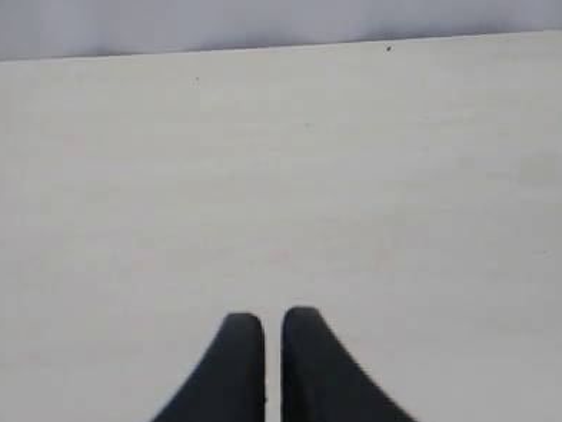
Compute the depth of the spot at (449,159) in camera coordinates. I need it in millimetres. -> 528
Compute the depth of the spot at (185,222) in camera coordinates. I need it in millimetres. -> 464
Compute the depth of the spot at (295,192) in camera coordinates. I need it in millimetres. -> 493
